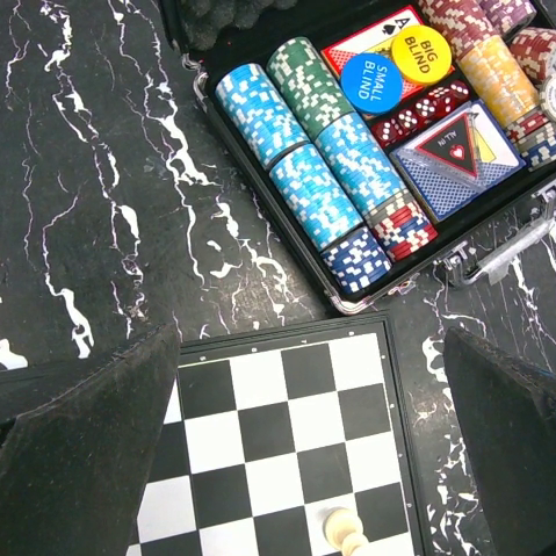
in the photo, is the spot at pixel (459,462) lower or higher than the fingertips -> lower
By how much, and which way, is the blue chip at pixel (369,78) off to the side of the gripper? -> 4.2 centimetres to the right
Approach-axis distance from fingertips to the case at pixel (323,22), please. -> 29.1 centimetres
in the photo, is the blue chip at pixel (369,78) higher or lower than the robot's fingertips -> higher
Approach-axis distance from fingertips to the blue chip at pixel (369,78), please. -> 26.3 centimetres
